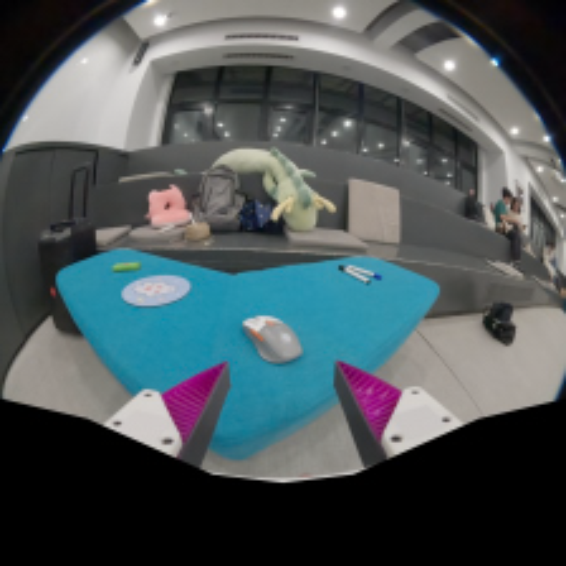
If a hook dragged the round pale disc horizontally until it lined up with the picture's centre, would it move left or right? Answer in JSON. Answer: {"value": "right"}
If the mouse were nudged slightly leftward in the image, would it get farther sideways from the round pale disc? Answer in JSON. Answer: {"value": "no"}
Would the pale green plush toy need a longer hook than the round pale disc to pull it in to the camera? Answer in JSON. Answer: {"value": "yes"}
